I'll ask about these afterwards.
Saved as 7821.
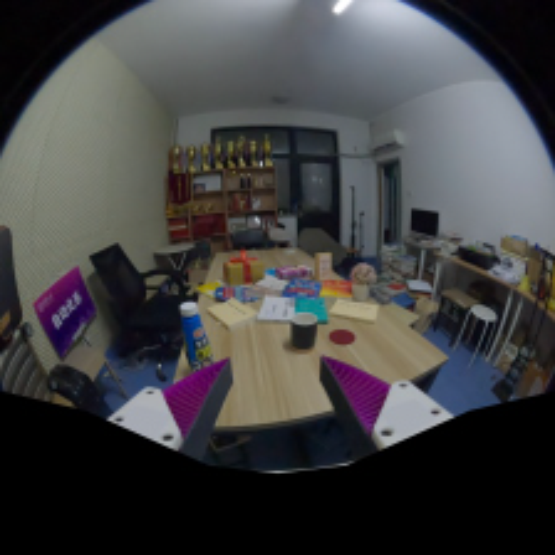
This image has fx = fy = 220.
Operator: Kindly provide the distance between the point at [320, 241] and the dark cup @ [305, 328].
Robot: 9.6 feet.
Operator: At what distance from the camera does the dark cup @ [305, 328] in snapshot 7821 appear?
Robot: 2.0 feet.
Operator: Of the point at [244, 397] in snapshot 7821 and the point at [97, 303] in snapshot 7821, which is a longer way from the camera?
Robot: The point at [97, 303] in snapshot 7821.
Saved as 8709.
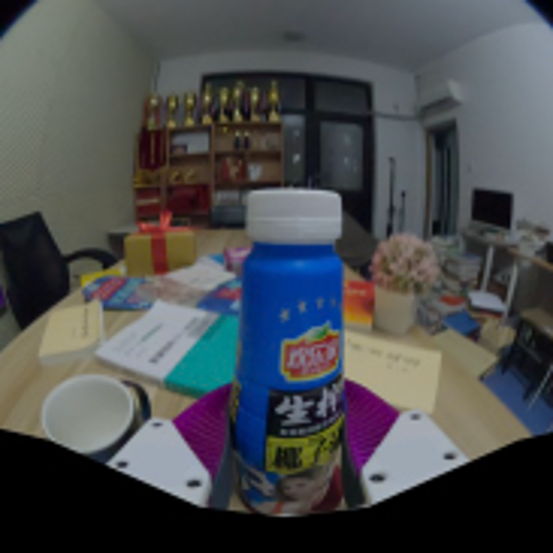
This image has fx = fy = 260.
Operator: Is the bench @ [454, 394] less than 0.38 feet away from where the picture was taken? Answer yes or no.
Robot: No.
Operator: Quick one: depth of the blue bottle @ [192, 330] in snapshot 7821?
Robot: 1.5 feet.
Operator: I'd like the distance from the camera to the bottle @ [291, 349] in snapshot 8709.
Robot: 0.3 feet.
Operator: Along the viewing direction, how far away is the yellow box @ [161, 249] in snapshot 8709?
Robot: 2.3 feet.
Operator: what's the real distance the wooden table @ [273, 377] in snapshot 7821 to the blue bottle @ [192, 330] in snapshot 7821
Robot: 0.8 feet.
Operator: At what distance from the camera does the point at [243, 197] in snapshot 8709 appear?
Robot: 10.3 feet.
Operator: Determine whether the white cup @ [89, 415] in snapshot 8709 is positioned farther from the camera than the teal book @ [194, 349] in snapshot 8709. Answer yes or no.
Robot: No.
